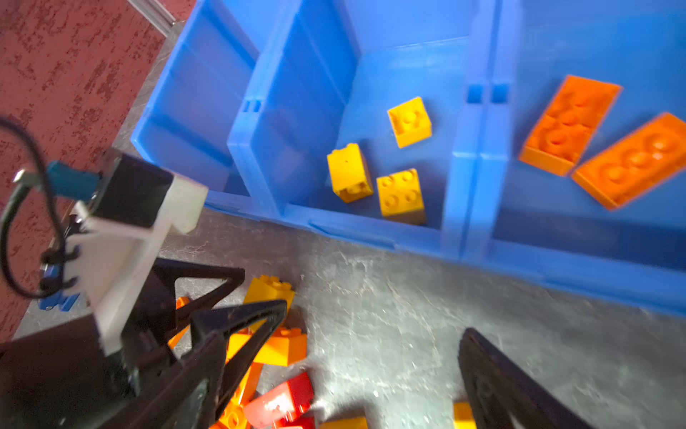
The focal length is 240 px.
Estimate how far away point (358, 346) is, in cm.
20.8
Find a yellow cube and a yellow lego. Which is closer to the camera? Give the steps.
Yellow cube: at (401, 200), depth: about 18.7 cm
Yellow lego: at (348, 170), depth: about 22.3 cm
Compare the depths: 18.7 < 22.3
Answer: yellow cube
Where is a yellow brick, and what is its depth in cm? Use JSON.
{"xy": [284, 349], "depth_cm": 20.0}
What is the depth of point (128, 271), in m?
0.130
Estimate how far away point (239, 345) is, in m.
0.203
